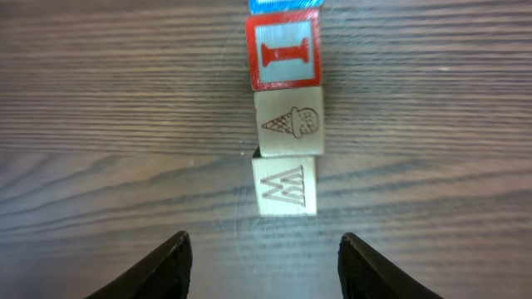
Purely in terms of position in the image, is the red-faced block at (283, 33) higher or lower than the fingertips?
The red-faced block at (283, 33) is higher in the image.
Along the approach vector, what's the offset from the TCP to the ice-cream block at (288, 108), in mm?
Something like 41 millimeters.
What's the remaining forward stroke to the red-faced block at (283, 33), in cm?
4.6 centimeters more.
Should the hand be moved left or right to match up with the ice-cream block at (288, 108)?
right
